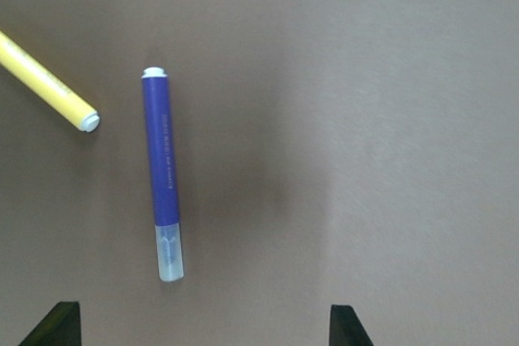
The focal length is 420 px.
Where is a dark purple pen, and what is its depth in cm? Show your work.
Pixel: (164, 174)
Edge pixels: (153, 68), (172, 281)
Apparent span = √((172 - 153)² + (281 - 68)²) = 214 px
Real span ≈ 13.3 cm
Distance from the camera = focal length × real span / apparent span = 420 × 13.3 / 214 = 26.1 cm
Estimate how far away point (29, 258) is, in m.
0.289
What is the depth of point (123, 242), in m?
0.277
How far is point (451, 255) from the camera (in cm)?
24.5
